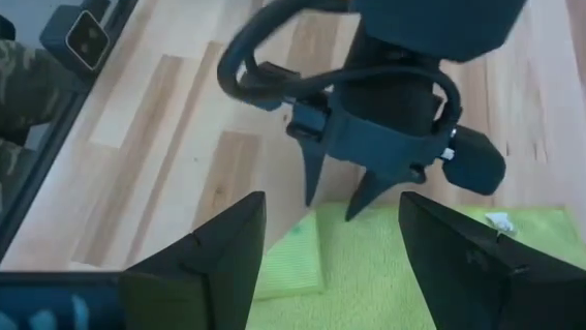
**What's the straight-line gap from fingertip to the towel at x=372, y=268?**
approx. 18.8 centimeters

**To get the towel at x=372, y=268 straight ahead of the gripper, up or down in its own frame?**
down

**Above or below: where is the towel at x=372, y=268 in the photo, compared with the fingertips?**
below

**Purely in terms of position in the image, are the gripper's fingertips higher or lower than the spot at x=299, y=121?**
lower

